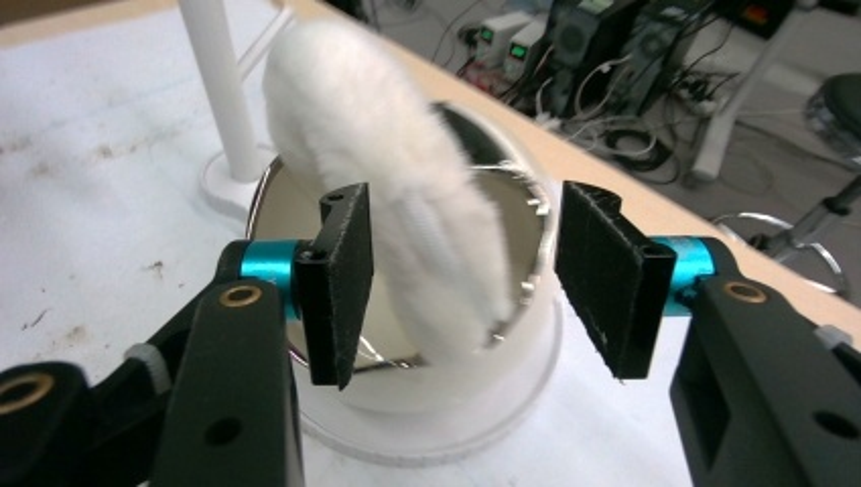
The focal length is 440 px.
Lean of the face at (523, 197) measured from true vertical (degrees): 50 degrees
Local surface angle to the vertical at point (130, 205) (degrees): 90 degrees
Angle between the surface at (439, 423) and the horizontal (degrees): 4 degrees
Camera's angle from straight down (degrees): 40 degrees
